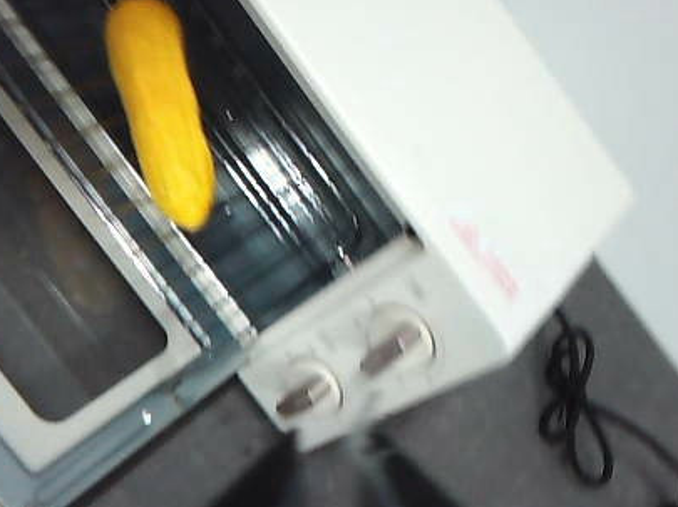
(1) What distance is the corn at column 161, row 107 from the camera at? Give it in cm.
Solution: 39.9
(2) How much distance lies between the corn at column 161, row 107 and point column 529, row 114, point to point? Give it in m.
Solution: 0.208
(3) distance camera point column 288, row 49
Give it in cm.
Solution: 33.6
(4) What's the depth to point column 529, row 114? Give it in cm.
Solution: 44.4
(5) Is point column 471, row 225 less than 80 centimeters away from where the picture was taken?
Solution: yes
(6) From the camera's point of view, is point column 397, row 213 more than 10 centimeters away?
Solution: yes
